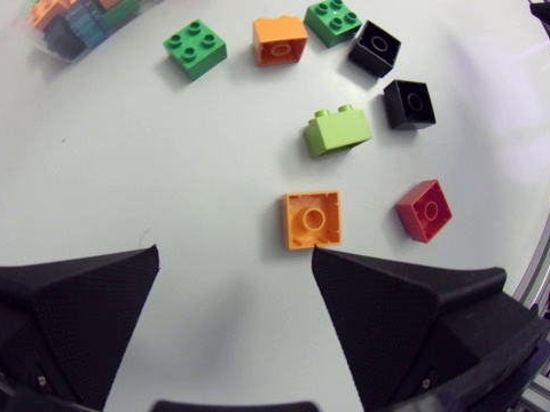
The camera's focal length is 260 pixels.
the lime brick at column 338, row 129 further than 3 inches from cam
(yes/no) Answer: yes
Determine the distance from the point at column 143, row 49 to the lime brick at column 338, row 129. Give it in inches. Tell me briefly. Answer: I'd say 6.1 inches.
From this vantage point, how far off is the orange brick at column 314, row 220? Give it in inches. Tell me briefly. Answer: I'd estimate 6.1 inches.
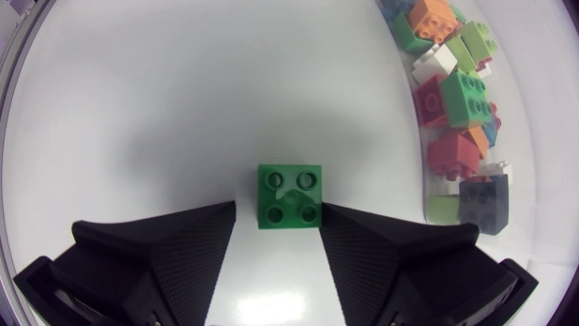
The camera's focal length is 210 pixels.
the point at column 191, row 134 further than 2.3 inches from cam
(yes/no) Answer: yes
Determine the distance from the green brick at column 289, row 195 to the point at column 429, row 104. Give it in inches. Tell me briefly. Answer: I'd say 4.7 inches.
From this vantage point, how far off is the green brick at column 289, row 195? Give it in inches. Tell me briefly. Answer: I'd estimate 4.1 inches.
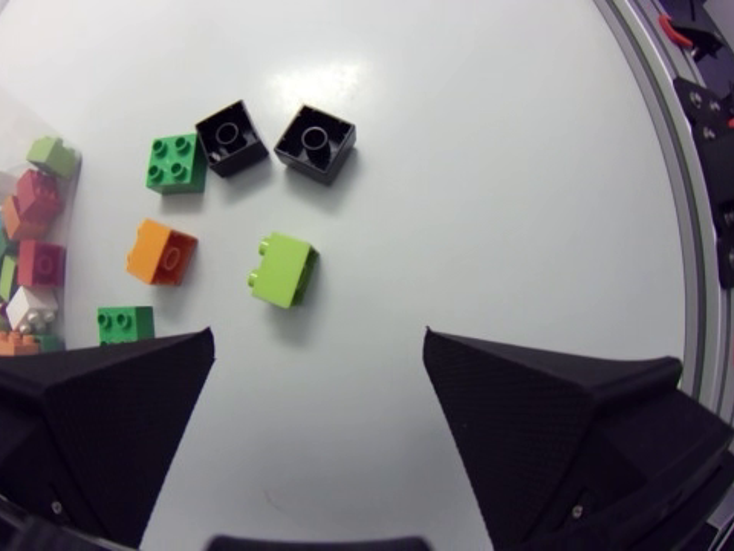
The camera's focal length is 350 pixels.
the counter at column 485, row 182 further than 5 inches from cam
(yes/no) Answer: yes
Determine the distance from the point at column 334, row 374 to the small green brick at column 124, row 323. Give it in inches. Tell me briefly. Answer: I'd say 4.8 inches.
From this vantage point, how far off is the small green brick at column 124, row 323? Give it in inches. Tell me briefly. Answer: I'd estimate 6.3 inches.
